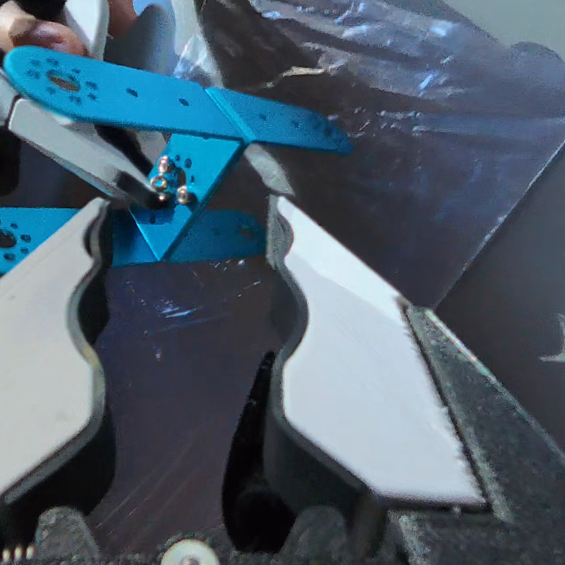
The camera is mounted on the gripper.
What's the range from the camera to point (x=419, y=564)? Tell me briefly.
2.4 inches.

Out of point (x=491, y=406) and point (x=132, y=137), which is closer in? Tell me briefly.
point (x=491, y=406)

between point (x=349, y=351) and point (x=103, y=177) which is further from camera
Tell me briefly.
Point (x=103, y=177).

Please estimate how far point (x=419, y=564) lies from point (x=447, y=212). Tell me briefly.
approx 6.5 inches

